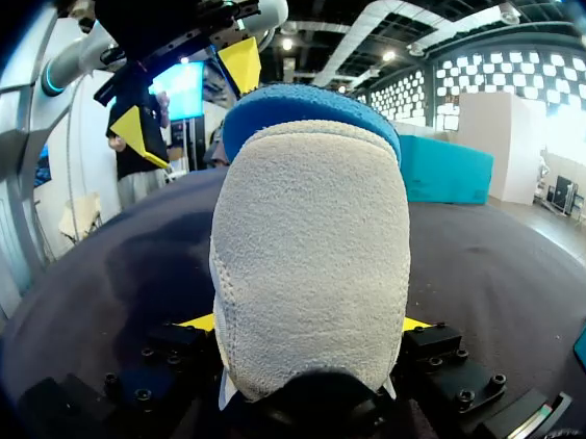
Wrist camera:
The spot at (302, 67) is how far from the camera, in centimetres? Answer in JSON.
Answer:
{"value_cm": 561.4}
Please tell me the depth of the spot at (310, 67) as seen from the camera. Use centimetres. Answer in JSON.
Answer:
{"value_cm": 561.9}
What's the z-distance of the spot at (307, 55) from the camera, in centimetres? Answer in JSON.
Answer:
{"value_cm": 504.6}
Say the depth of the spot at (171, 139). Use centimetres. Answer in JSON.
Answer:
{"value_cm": 377.0}
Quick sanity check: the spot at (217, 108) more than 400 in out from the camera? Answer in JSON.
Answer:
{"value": false}
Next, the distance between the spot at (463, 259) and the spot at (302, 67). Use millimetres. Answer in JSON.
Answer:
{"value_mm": 7231}
